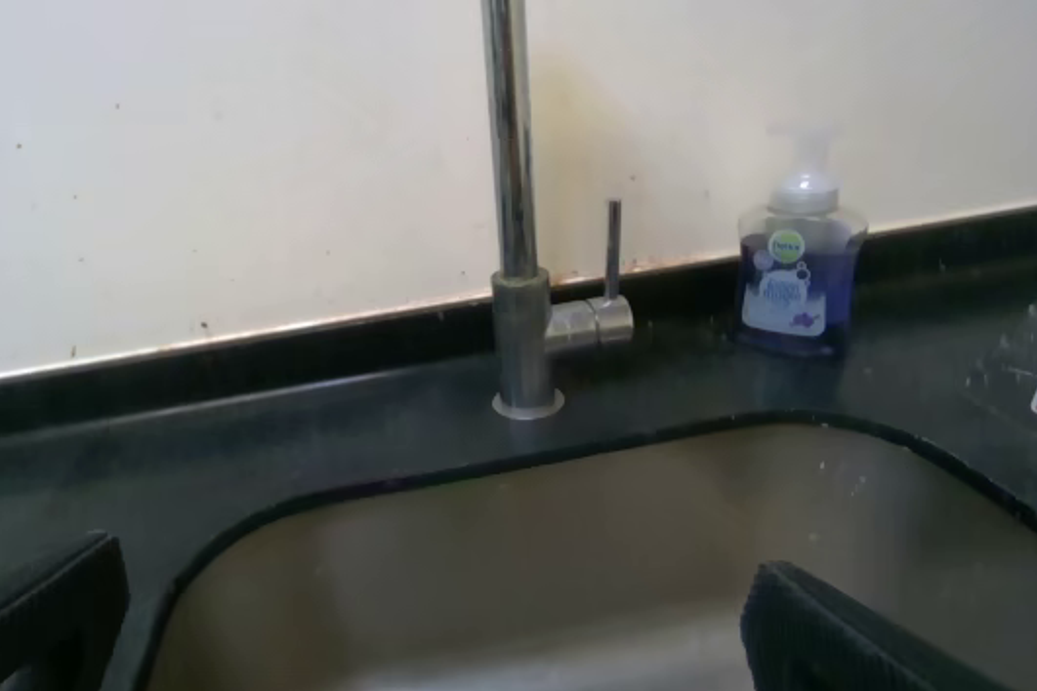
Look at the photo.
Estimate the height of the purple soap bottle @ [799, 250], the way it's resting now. It stands 12.4 centimeters high.
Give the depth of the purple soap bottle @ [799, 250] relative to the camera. 45.6 centimeters.
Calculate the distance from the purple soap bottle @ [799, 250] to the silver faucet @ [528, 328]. approx 21.2 centimeters
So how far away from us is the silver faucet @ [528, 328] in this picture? It's 41.9 centimeters away.
